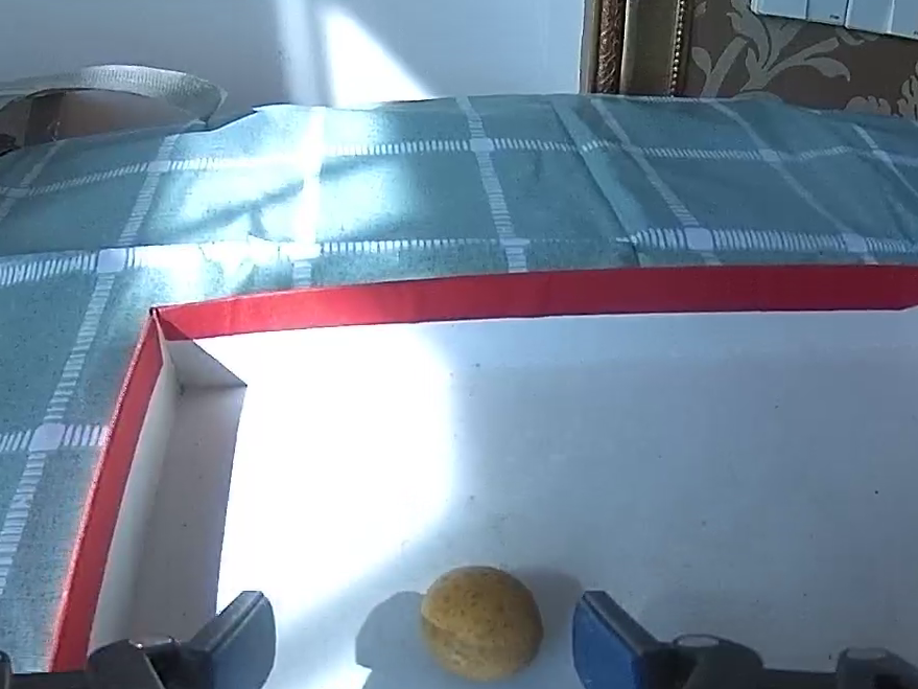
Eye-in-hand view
Suppose another picture is butted against this photo's right edge. Is the red tray at (x=104, y=484) nearer that shared border than the opposite edge?
(A) no
(B) yes
A
Assuming x increases rightward, does the red tray at (x=104, y=484) have a larger x-coordinate than the image's centre pixel?
(A) yes
(B) no
B
